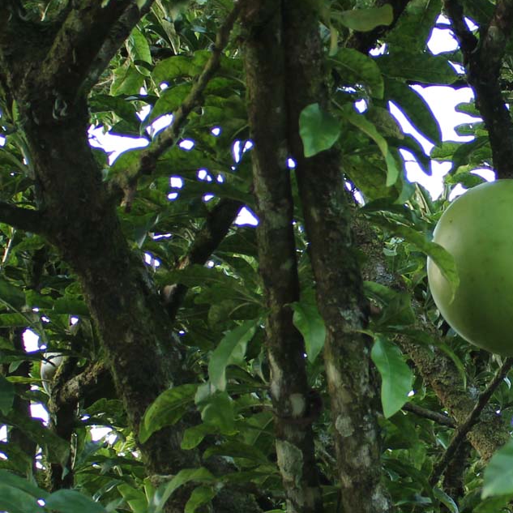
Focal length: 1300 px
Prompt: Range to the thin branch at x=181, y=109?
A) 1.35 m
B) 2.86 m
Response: A)

